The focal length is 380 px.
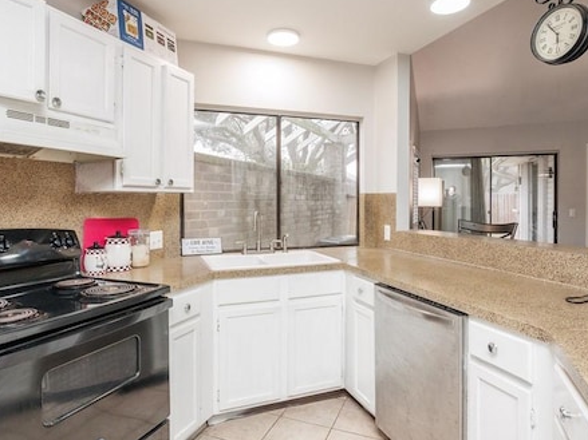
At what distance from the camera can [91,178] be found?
201 centimetres

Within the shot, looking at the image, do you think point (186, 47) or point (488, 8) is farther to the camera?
point (186, 47)

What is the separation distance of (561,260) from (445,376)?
80 centimetres

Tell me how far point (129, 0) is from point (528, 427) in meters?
2.69

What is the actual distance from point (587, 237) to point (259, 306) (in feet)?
17.2

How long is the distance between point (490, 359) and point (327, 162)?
2.15m

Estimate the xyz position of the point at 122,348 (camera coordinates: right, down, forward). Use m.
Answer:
(-0.66, 0.49, 1.49)

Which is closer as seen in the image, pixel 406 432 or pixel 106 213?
pixel 406 432

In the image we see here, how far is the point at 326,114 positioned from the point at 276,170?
62 cm

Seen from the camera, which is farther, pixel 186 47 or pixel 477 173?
pixel 477 173

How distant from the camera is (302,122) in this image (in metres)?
3.14

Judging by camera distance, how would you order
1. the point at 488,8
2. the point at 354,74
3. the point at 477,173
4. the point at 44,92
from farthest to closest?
the point at 477,173, the point at 354,74, the point at 488,8, the point at 44,92

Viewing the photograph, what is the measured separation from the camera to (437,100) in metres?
5.42

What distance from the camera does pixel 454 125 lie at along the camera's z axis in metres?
6.00

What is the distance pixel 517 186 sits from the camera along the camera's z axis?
19.3ft

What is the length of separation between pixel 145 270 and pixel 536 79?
4.84 meters

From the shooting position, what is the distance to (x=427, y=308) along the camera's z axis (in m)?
1.65

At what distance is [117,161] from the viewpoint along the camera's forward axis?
6.30 feet

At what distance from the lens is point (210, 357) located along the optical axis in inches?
83.7

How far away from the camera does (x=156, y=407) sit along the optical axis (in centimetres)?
165

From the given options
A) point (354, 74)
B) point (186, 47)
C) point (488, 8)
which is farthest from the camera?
point (354, 74)

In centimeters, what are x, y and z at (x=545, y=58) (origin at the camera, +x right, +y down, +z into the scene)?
(134, -87, 197)

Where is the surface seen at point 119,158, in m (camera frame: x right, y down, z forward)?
(-0.86, -0.31, 1.87)
